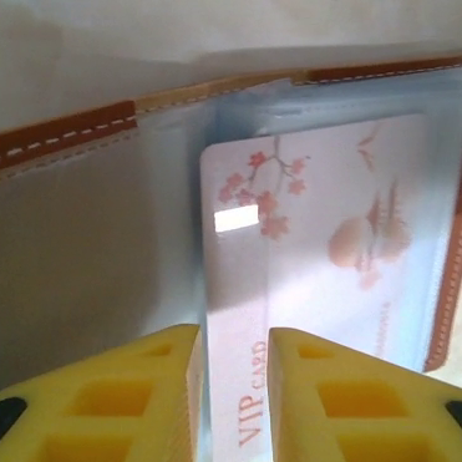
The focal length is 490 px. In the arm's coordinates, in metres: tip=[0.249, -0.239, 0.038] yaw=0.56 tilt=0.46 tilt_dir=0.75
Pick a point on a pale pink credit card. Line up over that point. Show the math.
Pale pink credit card: pixel (313, 232)
Where the gripper would land: (210, 313)
Offset right in the picture ≈ 0.024 m
Offset up in the picture ≈ 0.016 m
Picture right, in the arm's axes = (cos(yaw), sin(yaw)) = (cos(0.56), sin(0.56)) = (0.847, 0.531)
Picture up, in the arm's axes = (-sin(yaw), cos(yaw)) = (-0.531, 0.847)
Move = offset right * picture right + offset up * picture up = 0.024 * (0.847, 0.531) + 0.016 * (-0.531, 0.847) = (0.012, 0.026) m
Goal = tip + move = (0.249, -0.239) + (0.012, 0.026) = (0.261, -0.213) m
Length of the move = sqrt(0.012^2 + 0.026^2) = 0.029 m
Lined up to begin with (within 0.02 m)? 0.029 >= 0.02, so no
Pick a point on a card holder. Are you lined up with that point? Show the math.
Card holder: pixel (11, 254)
Where the gripper would land: (210, 313)
Offset right in the picture ≈ -0.035 m
Offset up in the picture ≈ 0.019 m
Picture right, in the arm's axes = (cos(yaw), sin(yaw)) = (cos(0.56), sin(0.56)) = (0.847, 0.531)
Picture up, in the arm's axes = (-sin(yaw), cos(yaw)) = (-0.531, 0.847)
Move = offset right * picture right + offset up * picture up = -0.035 * (0.847, 0.531) + 0.019 * (-0.531, 0.847) = (-0.040, -0.002) m
Goal = tip + move = (0.249, -0.239) + (-0.040, -0.002) = (0.209, -0.241) m
Length of the move = sqrt((-0.040)^2 + (-0.002)^2) = 0.040 m
Lined up (within 0.02 m)? 0.040 >= 0.02, so no
